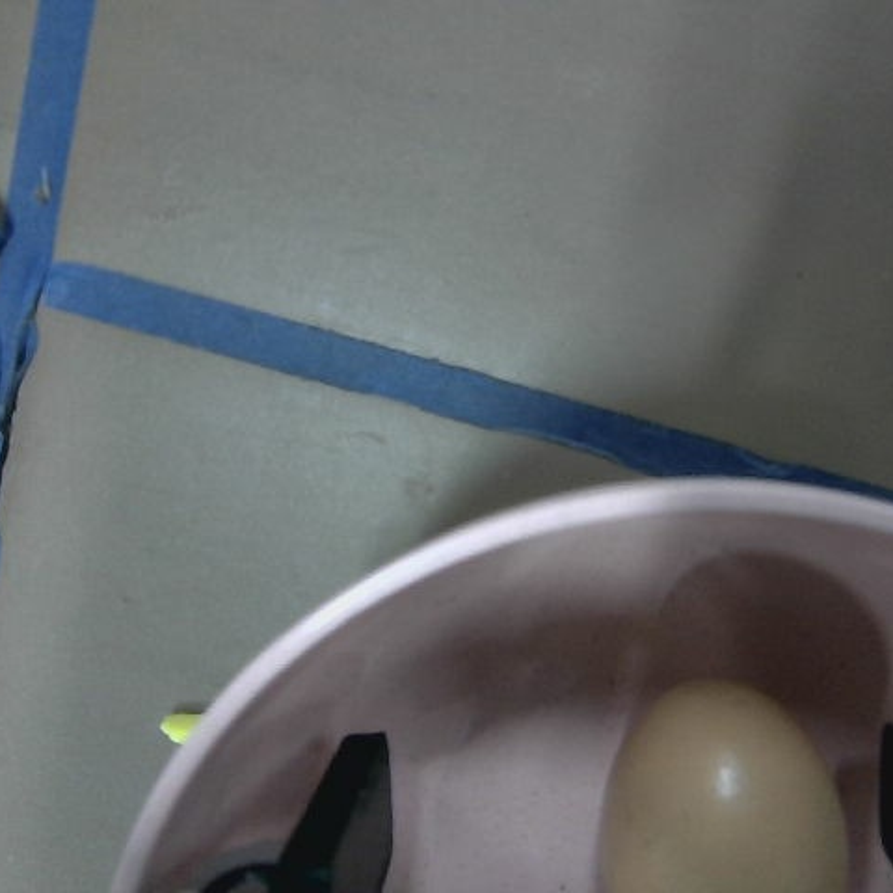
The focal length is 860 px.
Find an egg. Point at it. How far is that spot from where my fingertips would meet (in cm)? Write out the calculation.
Where the fingertips would meet: pixel (629, 758), depth ≈ 16.0 cm
Egg: pixel (720, 800), depth ≈ 14.4 cm
Forward = object depth - fingertip depth = 14.4 - 16.0 = -1.6 cm
Right of the fingertips ≈ 1.4 cm
Down from the fingertips ≈ 0.1 cm
Total distance = √(forward² + right² + down²) = √((-1.6)² + 1.4² + 0.1²) = 2.1 cm
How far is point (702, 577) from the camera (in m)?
0.157
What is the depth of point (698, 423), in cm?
16.5
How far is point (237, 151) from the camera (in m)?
0.158
